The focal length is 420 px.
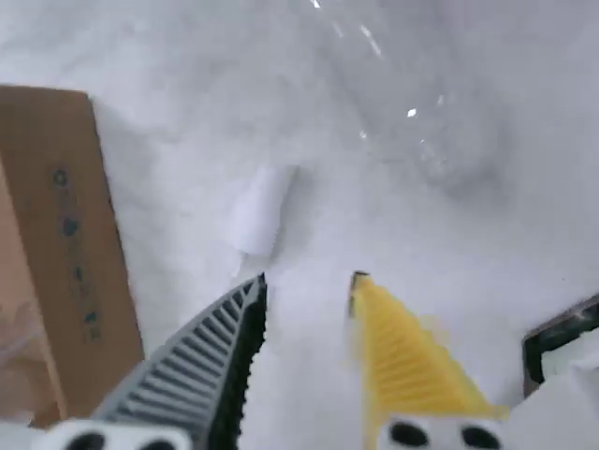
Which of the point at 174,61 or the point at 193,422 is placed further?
the point at 174,61

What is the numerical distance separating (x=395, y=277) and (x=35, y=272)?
15.0 cm

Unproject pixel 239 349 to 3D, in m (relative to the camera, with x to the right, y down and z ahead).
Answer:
(-0.015, 0.030, 0.103)

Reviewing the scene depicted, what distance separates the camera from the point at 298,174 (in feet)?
0.63

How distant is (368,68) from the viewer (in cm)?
16.9

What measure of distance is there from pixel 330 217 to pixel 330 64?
6.5 cm

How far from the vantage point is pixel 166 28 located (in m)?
0.20

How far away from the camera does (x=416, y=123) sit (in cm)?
16.8

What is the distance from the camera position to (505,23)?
15.2 cm

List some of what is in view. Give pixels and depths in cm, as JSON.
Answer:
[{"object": "bottle", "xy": [421, 113], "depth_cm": 16.7}, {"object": "box wall", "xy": [65, 244], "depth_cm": 18.7}]

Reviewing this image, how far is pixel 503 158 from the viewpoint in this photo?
163 millimetres

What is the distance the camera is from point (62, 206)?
0.19 m

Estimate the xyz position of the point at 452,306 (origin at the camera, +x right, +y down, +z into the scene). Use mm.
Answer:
(65, 34, 182)

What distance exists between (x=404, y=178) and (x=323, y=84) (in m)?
0.05

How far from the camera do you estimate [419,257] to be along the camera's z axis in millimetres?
182

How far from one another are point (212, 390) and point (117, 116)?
17.5 centimetres

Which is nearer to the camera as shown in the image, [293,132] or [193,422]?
[193,422]

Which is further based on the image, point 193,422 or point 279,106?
point 279,106
